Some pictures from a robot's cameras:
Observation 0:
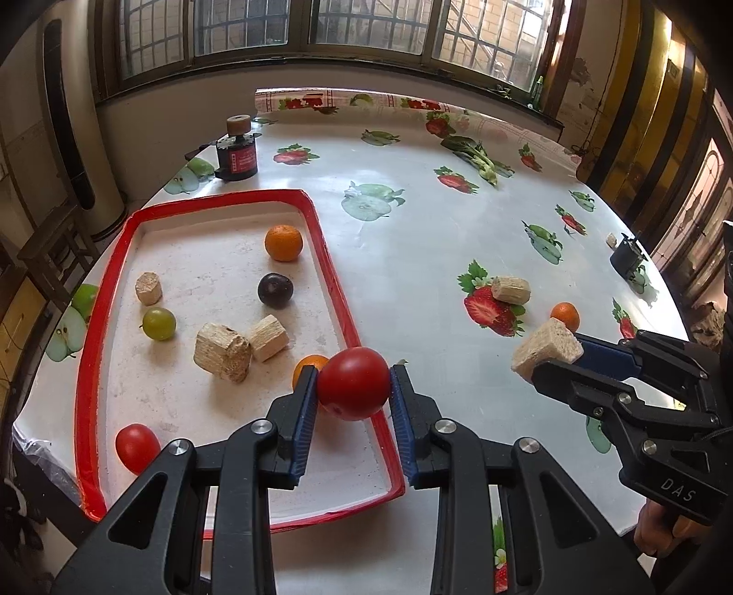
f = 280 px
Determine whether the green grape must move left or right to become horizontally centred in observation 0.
right
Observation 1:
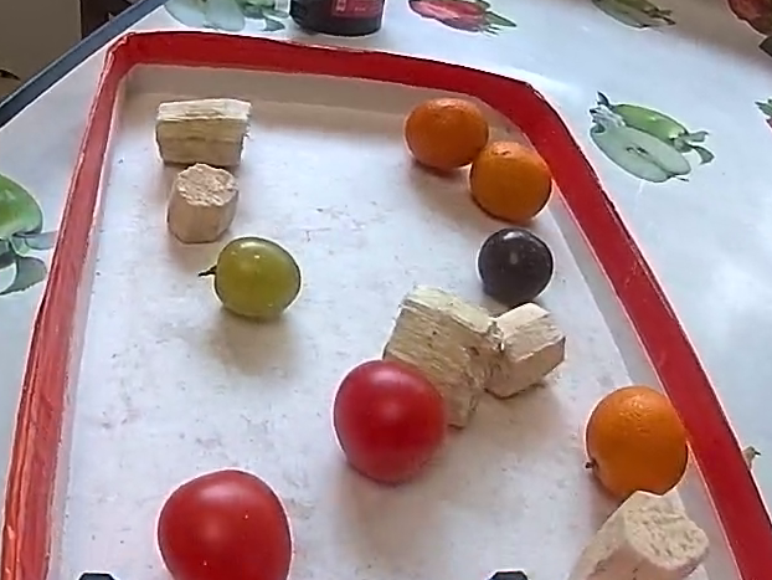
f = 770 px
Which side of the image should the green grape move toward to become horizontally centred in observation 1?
right
